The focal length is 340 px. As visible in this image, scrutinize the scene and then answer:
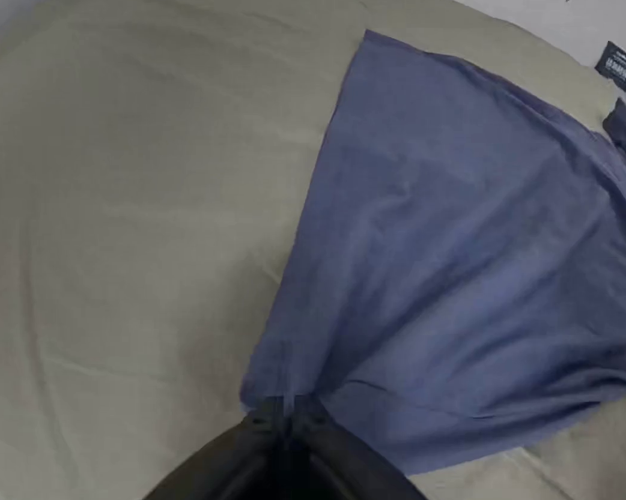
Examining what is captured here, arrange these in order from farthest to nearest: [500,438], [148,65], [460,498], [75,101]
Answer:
1. [148,65]
2. [75,101]
3. [500,438]
4. [460,498]

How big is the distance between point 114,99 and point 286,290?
0.880ft

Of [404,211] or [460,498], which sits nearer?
[460,498]

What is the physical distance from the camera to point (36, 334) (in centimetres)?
16.1

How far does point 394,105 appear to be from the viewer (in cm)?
32.3

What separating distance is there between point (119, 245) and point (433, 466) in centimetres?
24.0

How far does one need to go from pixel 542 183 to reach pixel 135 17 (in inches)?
23.81

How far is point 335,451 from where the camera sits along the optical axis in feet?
0.25

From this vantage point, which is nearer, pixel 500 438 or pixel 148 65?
pixel 500 438

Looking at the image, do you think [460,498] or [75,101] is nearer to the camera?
[460,498]

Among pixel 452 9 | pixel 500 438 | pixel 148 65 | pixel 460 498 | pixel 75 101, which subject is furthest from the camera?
pixel 452 9

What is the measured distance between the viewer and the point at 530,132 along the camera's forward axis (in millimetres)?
342

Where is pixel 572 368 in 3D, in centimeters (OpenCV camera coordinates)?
(20.3, 9.0, 20.5)

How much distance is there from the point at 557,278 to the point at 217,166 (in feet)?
0.95

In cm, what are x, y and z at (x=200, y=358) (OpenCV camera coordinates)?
(-6.2, 6.0, 17.5)

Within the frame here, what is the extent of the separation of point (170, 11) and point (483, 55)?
53.6 cm

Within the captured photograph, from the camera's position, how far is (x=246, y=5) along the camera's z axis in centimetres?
46.0

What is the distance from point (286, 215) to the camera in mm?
234

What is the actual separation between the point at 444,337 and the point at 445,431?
0.06m

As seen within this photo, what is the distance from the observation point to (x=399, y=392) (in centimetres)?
18.3

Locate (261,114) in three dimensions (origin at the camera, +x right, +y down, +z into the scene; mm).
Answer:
(-45, -123, 290)

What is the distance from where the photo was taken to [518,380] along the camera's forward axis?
198 millimetres

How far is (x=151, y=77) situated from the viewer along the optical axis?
12.17 inches
